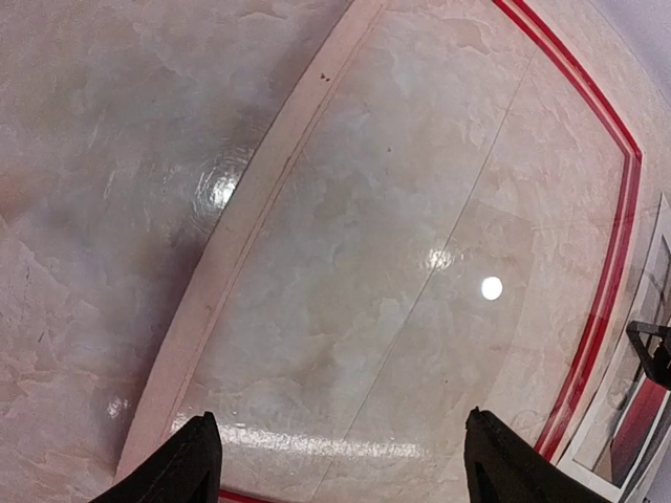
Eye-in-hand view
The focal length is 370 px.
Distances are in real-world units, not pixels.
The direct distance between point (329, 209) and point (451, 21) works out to 6.6 in.
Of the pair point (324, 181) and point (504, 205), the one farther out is point (504, 205).
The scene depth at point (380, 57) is 7.9 in.
